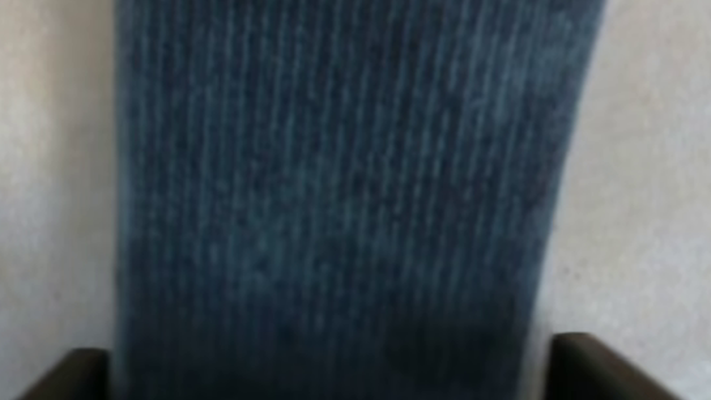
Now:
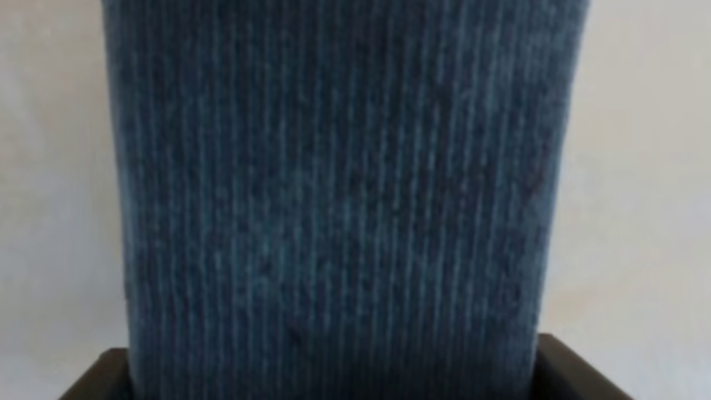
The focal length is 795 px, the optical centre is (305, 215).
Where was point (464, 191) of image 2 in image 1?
moved
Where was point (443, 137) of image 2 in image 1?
moved
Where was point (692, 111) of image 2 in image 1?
out of view
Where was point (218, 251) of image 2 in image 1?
moved
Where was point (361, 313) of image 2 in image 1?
moved
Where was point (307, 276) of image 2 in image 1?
moved
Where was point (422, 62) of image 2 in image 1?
moved
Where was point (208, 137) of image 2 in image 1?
moved
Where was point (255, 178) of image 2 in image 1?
moved
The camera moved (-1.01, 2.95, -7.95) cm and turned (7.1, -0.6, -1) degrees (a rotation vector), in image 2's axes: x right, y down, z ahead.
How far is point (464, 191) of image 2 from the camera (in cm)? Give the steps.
Match in image 1: it moved, so can't triangulate
Depth by eye ≈ 9.6 cm
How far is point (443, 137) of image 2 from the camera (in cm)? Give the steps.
Match in image 1: it moved, so can't triangulate
Depth by eye ≈ 9.4 cm
